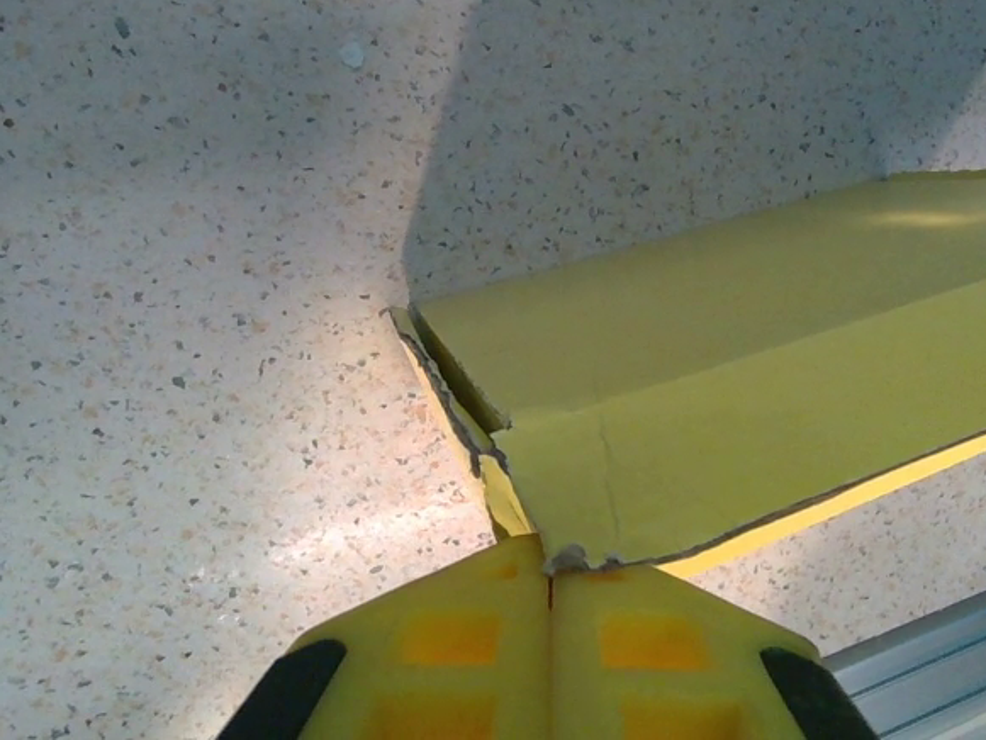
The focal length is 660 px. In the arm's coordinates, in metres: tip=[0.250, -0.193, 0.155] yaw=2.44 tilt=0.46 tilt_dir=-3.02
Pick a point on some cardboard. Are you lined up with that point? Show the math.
Cardboard: at (676, 401)
Where the gripper would land: (421, 375)
Error right in the image ≈ 0.028 m
Error up in the image ≈ 0.020 m, after correcting for the viewing angle (in raw pixels, the point is below the landing spot)
Image right, in the arm's axes = (cos(yaw), sin(yaw)) = (cos(2.44), sin(2.44)) = (-0.764, 0.645)
Image up, in the arm's axes = (-sin(yaw), cos(yaw)) = (-0.645, -0.764)
Move = error right × image right + error up × image up = 0.028 × (-0.764, 0.645) + 0.020 × (-0.645, -0.764) = (-0.034, 0.003) m
Goal = tip + move = (0.250, -0.193) + (-0.034, 0.003) = (0.216, -0.190) m
Distance to move = √((-0.034)² + 0.003²) = 0.034 m
Lined up (within 0.02 m)? 0.034 ≥ 0.02, so no
